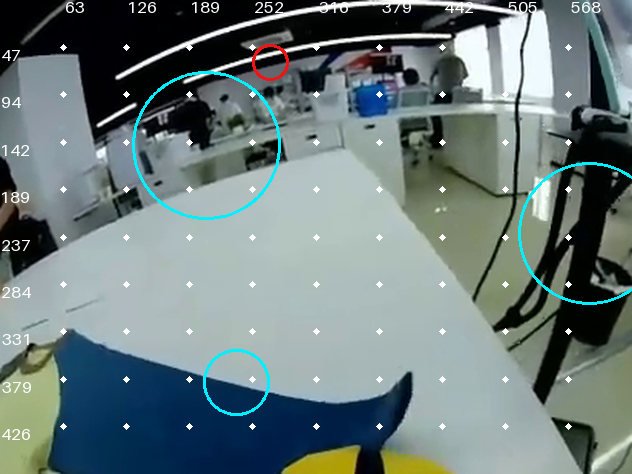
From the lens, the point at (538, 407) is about thirteen centimetres away.
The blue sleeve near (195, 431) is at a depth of sixteen centimetres.
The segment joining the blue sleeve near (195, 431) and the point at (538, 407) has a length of twenty centimetres.
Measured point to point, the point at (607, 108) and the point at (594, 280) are one hundred eight centimetres apart.
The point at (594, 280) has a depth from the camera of ninety-one centimetres.
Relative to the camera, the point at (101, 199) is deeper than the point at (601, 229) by two hundred two centimetres.
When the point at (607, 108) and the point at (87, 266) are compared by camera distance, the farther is the point at (87, 266).
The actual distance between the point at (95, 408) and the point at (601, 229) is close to fifty-five centimetres.
